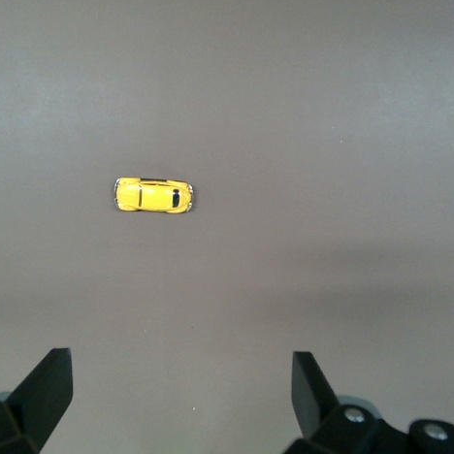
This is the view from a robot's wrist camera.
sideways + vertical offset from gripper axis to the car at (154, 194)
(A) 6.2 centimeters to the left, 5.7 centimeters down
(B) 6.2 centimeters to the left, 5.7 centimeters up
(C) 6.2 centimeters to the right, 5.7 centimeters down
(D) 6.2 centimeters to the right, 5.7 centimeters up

B

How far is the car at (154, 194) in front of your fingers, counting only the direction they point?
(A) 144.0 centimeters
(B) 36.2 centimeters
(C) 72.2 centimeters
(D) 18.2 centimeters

B

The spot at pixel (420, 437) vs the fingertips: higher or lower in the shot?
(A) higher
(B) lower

B

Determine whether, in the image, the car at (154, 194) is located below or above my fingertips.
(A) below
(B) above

B

